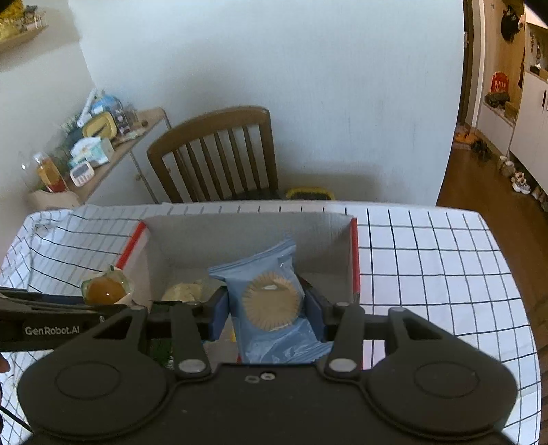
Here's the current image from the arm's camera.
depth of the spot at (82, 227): 0.539 m
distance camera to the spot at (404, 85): 0.769 m
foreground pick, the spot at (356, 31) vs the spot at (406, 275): the spot at (406, 275)
